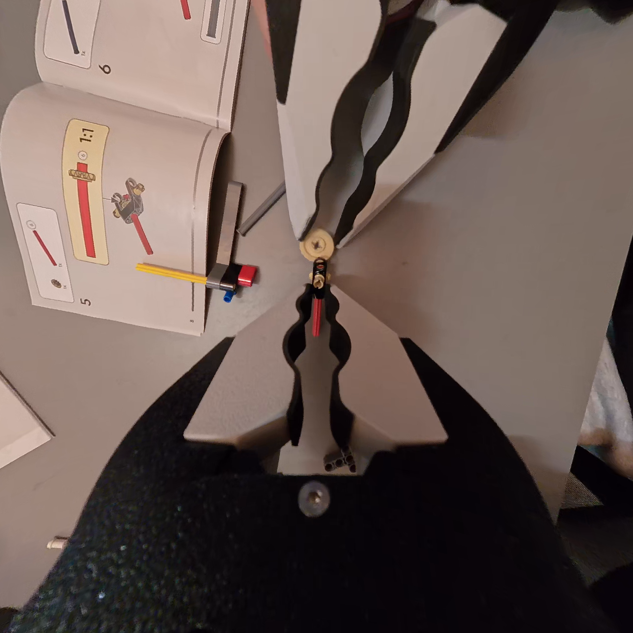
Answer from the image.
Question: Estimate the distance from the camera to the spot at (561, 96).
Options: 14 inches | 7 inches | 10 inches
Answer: 7 inches

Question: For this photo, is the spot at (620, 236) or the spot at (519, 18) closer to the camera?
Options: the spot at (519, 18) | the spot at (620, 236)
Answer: the spot at (519, 18)

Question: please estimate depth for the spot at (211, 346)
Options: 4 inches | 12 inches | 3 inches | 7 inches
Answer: 7 inches

